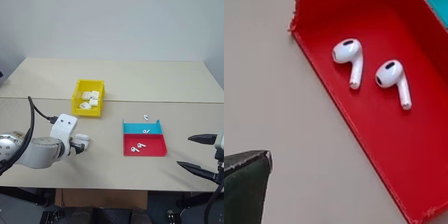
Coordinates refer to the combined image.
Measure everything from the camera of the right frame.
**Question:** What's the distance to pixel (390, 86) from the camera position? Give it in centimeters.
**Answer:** Approx. 27.3 centimeters

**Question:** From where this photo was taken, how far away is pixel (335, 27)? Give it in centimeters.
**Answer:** Approx. 29.3 centimeters

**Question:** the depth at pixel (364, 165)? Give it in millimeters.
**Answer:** Approx. 251 millimeters

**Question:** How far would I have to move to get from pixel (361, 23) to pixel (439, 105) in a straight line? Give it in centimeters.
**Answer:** Approx. 7.5 centimeters

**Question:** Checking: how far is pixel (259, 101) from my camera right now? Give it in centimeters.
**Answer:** Approx. 26.4 centimeters

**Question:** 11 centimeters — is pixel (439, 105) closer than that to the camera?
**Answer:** No

